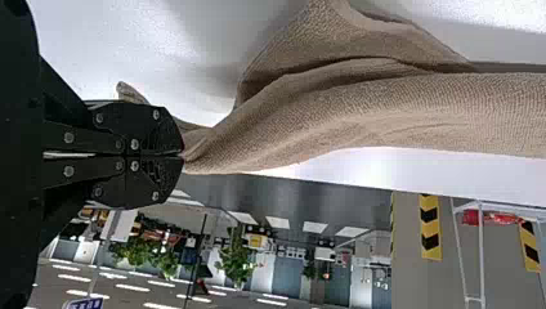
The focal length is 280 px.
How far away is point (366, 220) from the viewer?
5.45 metres

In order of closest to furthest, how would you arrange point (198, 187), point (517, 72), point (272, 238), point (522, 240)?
point (517, 72) < point (522, 240) < point (198, 187) < point (272, 238)

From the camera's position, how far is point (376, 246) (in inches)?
243.99

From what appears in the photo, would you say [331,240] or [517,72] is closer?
[517,72]

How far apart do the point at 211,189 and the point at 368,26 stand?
182.48 inches

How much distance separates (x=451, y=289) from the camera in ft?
5.91

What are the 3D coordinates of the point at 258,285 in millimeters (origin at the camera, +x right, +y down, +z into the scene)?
(-859, 5947, 12553)

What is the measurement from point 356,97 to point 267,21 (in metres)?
0.09

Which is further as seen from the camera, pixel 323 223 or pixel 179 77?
pixel 323 223

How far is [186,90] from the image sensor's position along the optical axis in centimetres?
30.0

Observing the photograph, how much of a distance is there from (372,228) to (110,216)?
6160mm

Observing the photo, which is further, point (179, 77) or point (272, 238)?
point (272, 238)

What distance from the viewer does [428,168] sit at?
407mm

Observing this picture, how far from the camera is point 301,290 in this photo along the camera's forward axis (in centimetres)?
1244.5

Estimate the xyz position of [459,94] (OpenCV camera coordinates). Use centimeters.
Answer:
(13.5, -4.4, 20.7)

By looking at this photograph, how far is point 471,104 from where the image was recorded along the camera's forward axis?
0.21 m

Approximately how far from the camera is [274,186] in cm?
385.7

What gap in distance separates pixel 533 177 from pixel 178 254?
12.55 meters

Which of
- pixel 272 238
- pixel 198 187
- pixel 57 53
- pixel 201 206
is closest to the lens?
pixel 57 53

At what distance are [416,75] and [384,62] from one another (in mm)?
28

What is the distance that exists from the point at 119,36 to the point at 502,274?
244.9 cm

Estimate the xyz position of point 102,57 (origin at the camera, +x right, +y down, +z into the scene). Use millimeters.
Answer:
(-167, -92, 264)

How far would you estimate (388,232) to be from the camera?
625.5 centimetres
